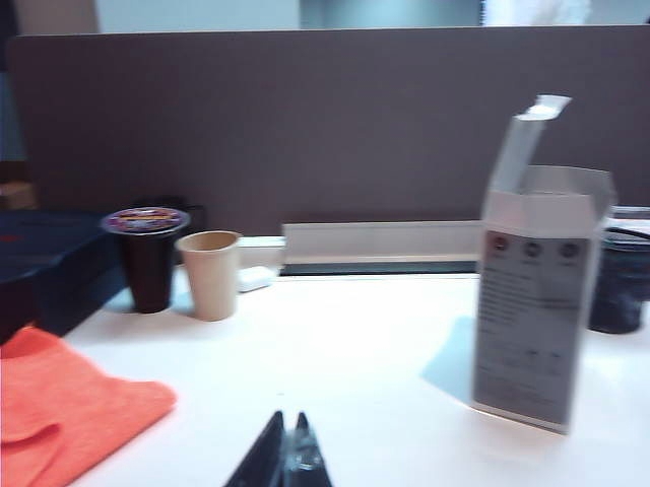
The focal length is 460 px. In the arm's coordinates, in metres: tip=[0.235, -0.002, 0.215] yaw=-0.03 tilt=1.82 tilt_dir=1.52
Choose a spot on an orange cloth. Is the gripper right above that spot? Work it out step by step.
Orange cloth: pixel (61, 407)
Spot straight below the gripper: below the picture
Gap right in the picture ≈ -0.231 m
Gap up in the picture ≈ 0.261 m
Picture right, in the arm's axes = (cos(yaw), sin(yaw)) = (cos(-0.03), sin(-0.03)) = (1.000, -0.030)
Picture up, in the arm's axes = (-sin(yaw), cos(yaw)) = (0.030, 1.000)
Move = gap right × picture right + gap up × picture up = -0.231 × (1.000, -0.030) + 0.261 × (0.030, 1.000) = (-0.223, 0.268) m
Goal = tip + move = (0.235, -0.002) + (-0.223, 0.268) = (0.012, 0.266) m
Distance to move = √((-0.223)² + 0.268²) = 0.349 m
Lined up (within 0.02 m)? 0.349 ≥ 0.02, so no
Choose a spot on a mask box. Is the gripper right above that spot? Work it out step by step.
Mask box: pixel (538, 294)
Spot straight below the gripper: below the picture
Gap right in the picture ≈ 0.154 m
Gap up in the picture ≈ 0.234 m
Picture right, in the arm's axes = (cos(yaw), sin(yaw)) = (cos(-0.03), sin(-0.03)) = (1.000, -0.030)
Picture up, in the arm's axes = (-sin(yaw), cos(yaw)) = (0.030, 1.000)
Move = gap right × picture right + gap up × picture up = 0.154 × (1.000, -0.030) + 0.234 × (0.030, 1.000) = (0.161, 0.229) m
Goal = tip + move = (0.235, -0.002) + (0.161, 0.229) = (0.396, 0.227) m
Distance to move = √(0.161² + 0.229²) = 0.280 m
Lined up (within 0.02 m)? 0.280 ≥ 0.02, so no
